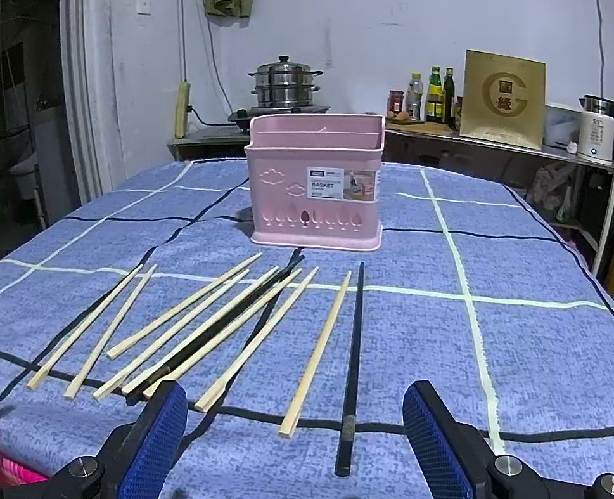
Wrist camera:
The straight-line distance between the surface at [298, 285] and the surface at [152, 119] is 1.3 m.
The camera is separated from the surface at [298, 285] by 0.4 m.
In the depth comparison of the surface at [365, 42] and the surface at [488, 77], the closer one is the surface at [488, 77].
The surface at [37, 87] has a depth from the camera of 2.3 m.
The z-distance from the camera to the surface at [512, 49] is 1.4 m.
